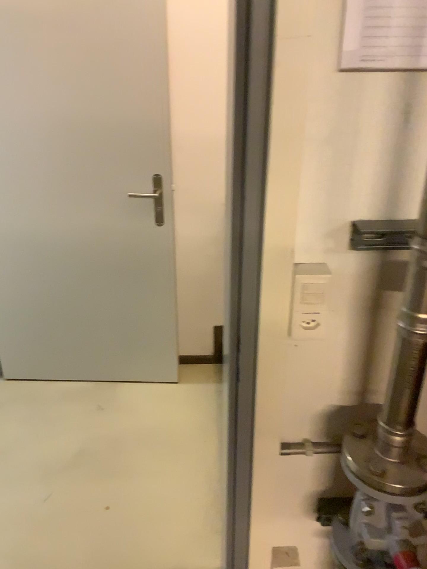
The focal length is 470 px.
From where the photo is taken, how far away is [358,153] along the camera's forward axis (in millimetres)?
806

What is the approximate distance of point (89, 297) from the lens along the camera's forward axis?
2289 millimetres

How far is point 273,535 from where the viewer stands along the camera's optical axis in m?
1.15

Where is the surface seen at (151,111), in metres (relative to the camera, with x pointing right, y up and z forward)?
(-0.25, 0.68, 1.91)

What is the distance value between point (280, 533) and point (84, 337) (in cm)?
150

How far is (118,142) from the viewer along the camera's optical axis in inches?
77.7

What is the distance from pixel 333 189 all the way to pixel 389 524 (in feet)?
1.93

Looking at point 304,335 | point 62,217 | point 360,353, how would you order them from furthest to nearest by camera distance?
point 62,217 > point 360,353 > point 304,335

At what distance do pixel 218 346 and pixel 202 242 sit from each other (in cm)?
60

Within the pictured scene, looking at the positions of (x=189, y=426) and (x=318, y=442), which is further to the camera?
(x=189, y=426)

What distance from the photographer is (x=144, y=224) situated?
6.95 ft

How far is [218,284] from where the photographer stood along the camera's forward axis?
2441mm

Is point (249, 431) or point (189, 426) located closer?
point (249, 431)

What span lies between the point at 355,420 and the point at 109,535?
3.57 feet

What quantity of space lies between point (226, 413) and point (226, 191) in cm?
85

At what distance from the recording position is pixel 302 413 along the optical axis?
3.40ft

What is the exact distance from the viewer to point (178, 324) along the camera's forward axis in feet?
8.16

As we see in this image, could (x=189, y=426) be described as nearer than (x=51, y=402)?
Yes

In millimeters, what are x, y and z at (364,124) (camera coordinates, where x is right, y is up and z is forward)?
(253, 255, 787)

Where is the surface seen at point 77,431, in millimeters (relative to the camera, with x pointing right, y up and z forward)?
(-606, -688, 2131)

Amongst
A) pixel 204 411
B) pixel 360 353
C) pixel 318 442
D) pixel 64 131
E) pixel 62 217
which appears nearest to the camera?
pixel 360 353

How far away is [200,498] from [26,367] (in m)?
1.19

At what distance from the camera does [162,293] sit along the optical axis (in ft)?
7.45
